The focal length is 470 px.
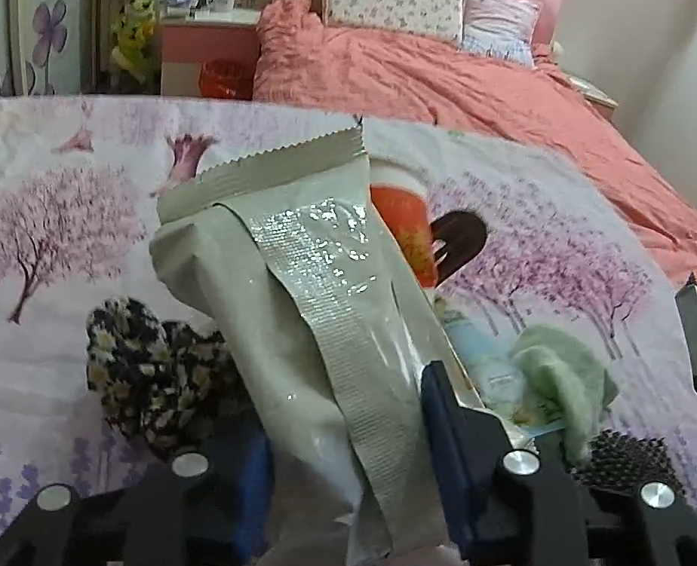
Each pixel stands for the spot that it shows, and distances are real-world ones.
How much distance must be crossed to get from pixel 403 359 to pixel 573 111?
1.926 meters

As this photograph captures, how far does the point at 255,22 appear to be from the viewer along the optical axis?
1684mm

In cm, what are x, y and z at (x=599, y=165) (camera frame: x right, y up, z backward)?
(79.3, 36.8, -128.7)

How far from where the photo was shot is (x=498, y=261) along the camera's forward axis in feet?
1.070

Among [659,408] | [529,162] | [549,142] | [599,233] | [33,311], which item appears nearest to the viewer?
[33,311]

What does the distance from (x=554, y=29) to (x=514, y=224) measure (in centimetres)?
241.0

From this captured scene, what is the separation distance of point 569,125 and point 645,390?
1.536 m

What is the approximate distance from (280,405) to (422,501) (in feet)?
0.131

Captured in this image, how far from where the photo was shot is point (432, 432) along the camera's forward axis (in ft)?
0.312

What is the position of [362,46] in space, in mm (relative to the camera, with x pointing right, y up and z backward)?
(49, 884, -1581)

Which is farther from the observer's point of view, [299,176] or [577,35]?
[577,35]

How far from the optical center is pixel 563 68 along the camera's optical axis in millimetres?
2380

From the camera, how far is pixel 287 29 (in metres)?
1.540

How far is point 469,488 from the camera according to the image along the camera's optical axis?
7.1 cm

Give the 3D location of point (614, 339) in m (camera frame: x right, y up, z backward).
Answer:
(0.188, -0.042, -0.291)

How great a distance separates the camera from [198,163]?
1.104ft

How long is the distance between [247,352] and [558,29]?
2.853 metres

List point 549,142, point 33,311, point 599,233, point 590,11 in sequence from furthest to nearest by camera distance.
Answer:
point 590,11 → point 549,142 → point 599,233 → point 33,311

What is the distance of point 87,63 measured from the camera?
6.007 feet

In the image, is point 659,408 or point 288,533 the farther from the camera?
point 659,408

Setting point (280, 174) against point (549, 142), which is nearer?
point (280, 174)

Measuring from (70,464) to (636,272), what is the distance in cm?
43.5

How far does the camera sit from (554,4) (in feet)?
6.646
